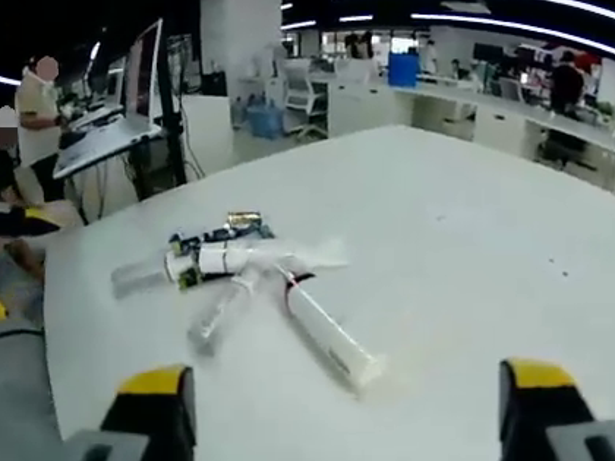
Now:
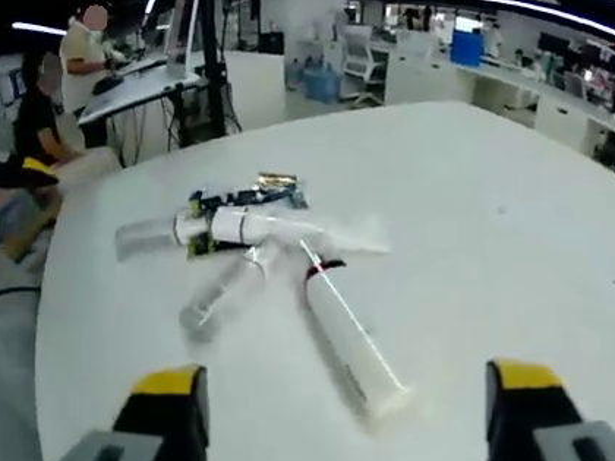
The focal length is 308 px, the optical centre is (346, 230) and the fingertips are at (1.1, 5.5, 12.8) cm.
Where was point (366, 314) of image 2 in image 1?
[336, 310]
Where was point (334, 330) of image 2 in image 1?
[315, 326]
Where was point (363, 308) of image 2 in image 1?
[334, 307]
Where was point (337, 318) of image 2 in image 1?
[316, 317]
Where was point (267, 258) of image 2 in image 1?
[250, 281]
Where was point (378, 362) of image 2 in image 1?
[353, 342]
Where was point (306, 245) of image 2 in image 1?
[281, 266]
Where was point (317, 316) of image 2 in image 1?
[299, 321]
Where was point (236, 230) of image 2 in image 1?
[220, 262]
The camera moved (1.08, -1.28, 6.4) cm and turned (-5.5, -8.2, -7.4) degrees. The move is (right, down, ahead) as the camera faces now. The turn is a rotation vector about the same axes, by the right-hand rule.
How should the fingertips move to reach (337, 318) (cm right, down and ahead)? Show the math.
In image 1: (316, 317)
Lens distortion: small
With the camera's turn undone = (316, 317) rotated by (5.5, 8.2, 7.4) degrees = (351, 284)
Parallax in y = 284 - 318 = -34 px
Pixels from centre = 284 - 230 = 54 px
Depth = (focal length · move down - pixels from centre · move ahead) / parallax = (308 · (-1.28) - 54 · 6.4) / (-34) = (-394.24 - 345.6) / (-34) = -739.84 / (-34) = 21.8 cm
Right of the camera ≈ -0.6 cm
Down from the camera ≈ 6.4 cm
From the fingertips = (right, down, depth) - fingertips = (-0.6, 6.4, 21.8) - (1.1, 5.5, 12.8) = (-1.7, 0.9, 9.0) cm
Between the fingers? no
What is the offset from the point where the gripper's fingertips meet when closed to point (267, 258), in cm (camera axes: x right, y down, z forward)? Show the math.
In image 1: (250, 281)
Lens distortion: too large to triangulate
Depth ≈ 27.5 cm
Right of the camera = (x - centre x) · depth / focal length = (267 - 346) · 27.5 / 308 = -7.1 cm
Down from the camera = (y - centre y) · depth / focal length = (258 - 230) · 27.5 / 308 = 2.5 cm
From the fingertips = (right, down, depth) - fingertips = (-7.1, 2.5, 27.5) - (1.1, 5.5, 12.8) = (-8.2, -3.0, 14.7) cm
Between the fingers? no
